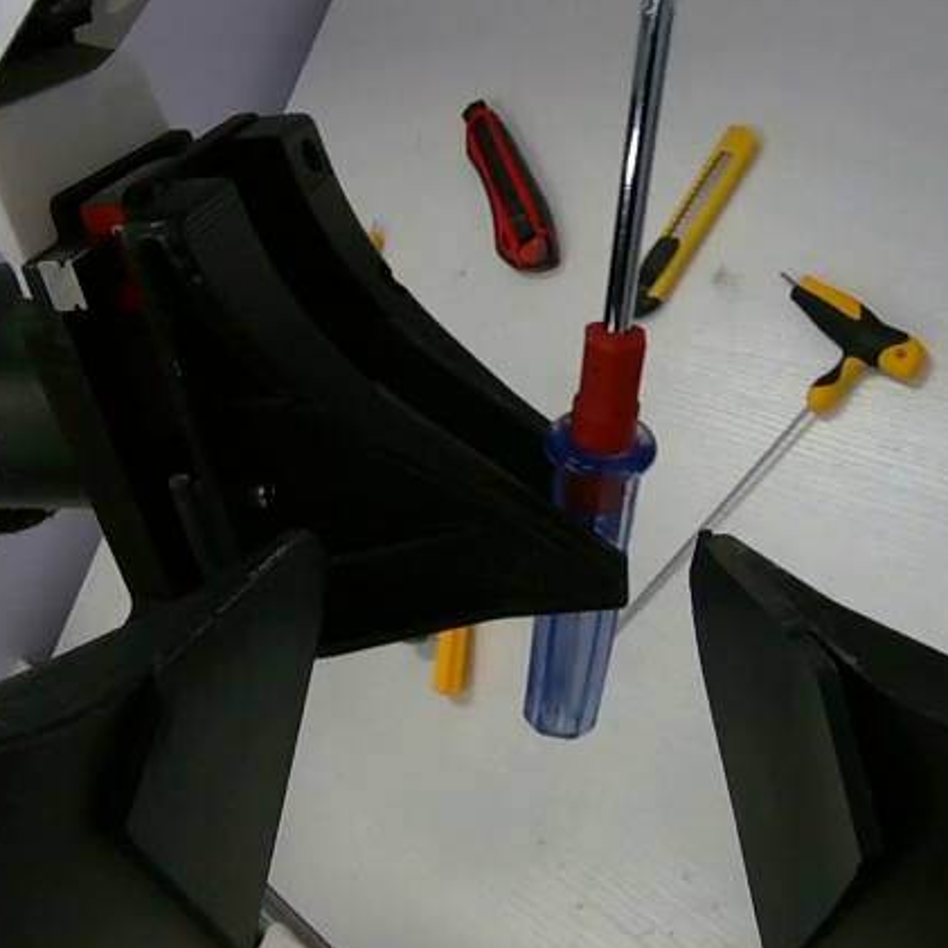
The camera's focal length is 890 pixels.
Along the tool axis, the yellow utility knife sits beyond the tool tip by 337 millimetres.
In the left-right direction, the yellow T-handled key is displaced from the claw by 175 millimetres right.
To bring the tool in line with the yellow utility knife, nudge it right.
